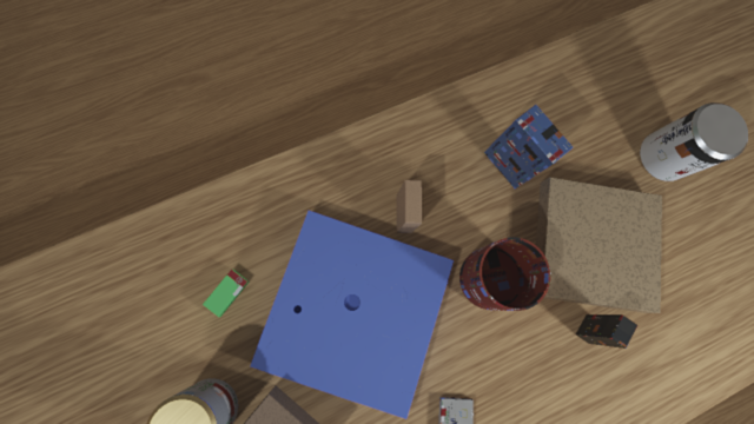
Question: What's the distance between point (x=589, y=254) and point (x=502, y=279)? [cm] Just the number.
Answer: 11.6

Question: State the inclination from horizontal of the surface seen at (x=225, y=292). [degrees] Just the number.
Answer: 0

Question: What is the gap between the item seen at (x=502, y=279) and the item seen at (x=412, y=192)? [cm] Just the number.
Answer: 7.7

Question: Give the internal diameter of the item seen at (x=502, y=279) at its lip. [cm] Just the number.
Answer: 7.8

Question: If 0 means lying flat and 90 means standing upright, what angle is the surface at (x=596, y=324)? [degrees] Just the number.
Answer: 90

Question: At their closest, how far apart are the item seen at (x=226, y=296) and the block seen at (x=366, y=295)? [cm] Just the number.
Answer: 4.1

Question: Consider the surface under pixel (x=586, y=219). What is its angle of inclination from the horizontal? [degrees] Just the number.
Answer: 0

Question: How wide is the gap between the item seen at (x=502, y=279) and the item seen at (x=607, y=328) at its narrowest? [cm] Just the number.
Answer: 9.1

